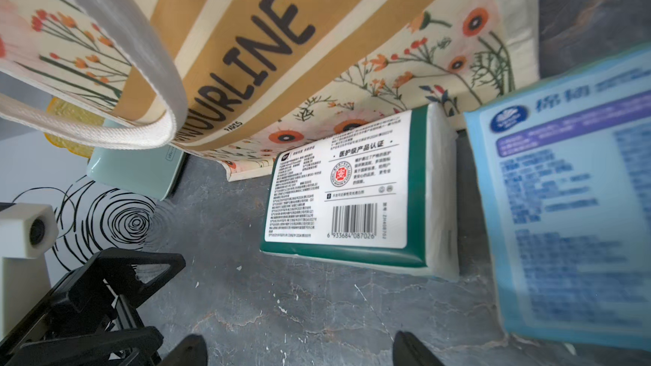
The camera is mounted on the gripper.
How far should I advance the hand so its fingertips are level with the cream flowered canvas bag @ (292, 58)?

Roughly 104 millimeters

